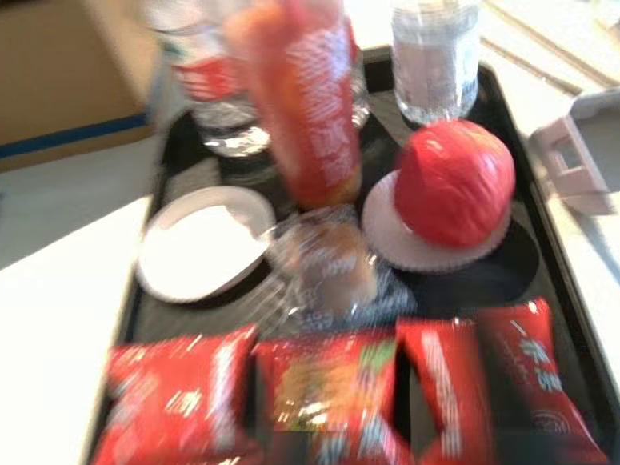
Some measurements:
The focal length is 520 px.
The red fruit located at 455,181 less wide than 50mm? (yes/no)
no
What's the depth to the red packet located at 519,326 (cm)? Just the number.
30.6
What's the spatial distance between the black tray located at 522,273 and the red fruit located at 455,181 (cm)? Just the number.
8.7
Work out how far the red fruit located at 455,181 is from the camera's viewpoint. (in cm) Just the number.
30.0
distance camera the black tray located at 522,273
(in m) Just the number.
0.345
